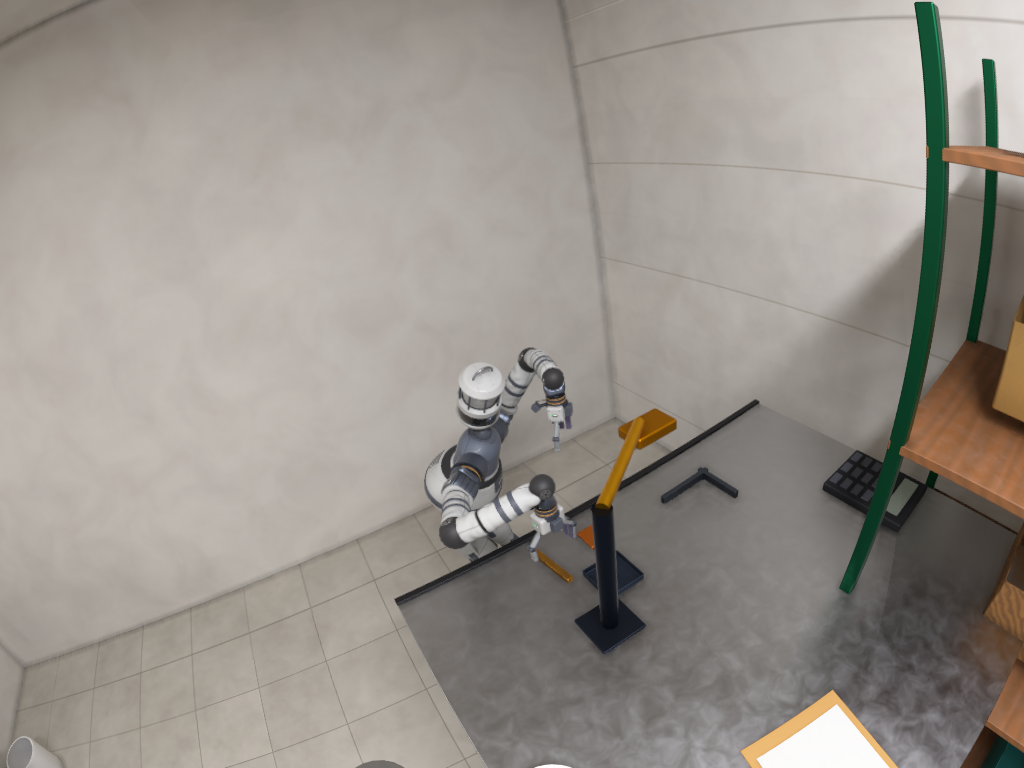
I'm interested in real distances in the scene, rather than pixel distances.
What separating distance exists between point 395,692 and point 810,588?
177.0 centimetres

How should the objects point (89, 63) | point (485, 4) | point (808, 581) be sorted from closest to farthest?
point (808, 581) → point (89, 63) → point (485, 4)

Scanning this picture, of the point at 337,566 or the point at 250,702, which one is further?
the point at 337,566

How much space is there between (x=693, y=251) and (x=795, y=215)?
0.657 metres

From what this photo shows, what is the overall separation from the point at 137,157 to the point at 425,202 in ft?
4.805

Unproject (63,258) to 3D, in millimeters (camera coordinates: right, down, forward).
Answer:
(-2064, -577, 1615)

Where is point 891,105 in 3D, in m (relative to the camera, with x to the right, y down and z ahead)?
(1.298, -0.952, 1.188)

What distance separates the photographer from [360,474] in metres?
2.783

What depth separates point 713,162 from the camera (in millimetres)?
2022

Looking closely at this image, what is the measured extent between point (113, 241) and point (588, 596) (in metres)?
2.423

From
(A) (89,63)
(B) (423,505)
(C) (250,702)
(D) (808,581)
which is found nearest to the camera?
(D) (808,581)

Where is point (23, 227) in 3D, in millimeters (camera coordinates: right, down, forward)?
(-2242, -718, 1450)

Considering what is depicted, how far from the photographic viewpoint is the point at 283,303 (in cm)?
226.0

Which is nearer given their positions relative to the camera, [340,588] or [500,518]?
[500,518]

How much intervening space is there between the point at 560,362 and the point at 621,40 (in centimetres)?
197.2

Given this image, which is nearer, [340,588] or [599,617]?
[599,617]

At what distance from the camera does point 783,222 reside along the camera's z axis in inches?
72.05

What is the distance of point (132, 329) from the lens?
190.6cm

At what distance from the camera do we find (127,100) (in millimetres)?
1533

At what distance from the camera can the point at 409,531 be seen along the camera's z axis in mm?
2914

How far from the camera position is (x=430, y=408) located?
2.866m

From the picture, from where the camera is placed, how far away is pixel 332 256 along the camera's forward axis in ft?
7.558

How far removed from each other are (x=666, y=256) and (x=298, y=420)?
2.146 meters
